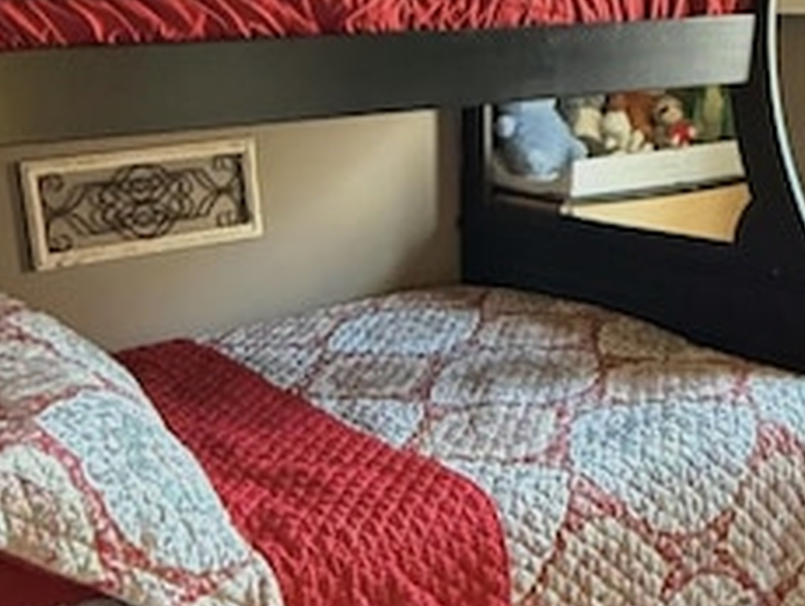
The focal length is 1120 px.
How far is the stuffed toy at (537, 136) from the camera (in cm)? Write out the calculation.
Endpoints: (491, 147), (584, 147)
Real size ≈ 26.3 cm
Size in pixels = 584 - 491 = 93 px
Depth = focal length · real size / size in pixels = 1120 · 26.3 / 93 = 316.7 cm
